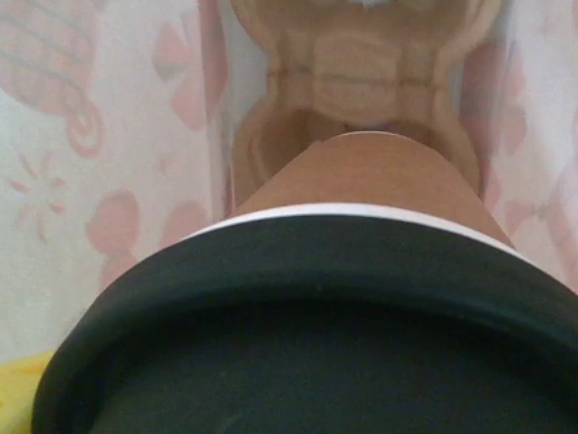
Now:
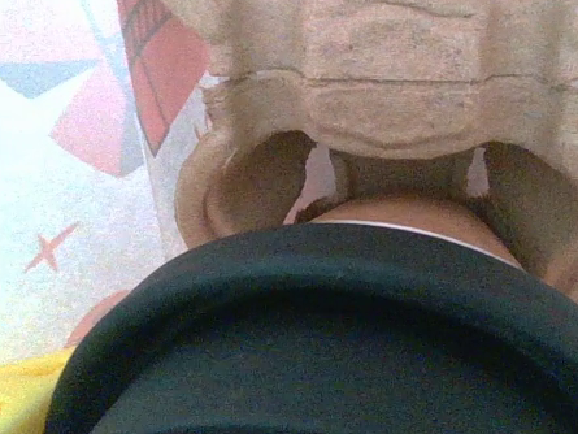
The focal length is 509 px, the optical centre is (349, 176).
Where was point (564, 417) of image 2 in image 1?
on the gripper
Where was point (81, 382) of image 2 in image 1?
on the gripper
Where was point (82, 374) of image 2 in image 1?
on the gripper
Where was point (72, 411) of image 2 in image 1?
on the gripper
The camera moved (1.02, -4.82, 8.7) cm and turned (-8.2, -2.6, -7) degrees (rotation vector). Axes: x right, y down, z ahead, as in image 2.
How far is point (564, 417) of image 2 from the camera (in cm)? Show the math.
In image 1: it moves with the camera, so can't triangulate
Estimated depth: about 5.8 cm
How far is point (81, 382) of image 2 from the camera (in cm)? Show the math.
In image 1: it moves with the camera, so can't triangulate
Estimated depth: about 6.8 cm
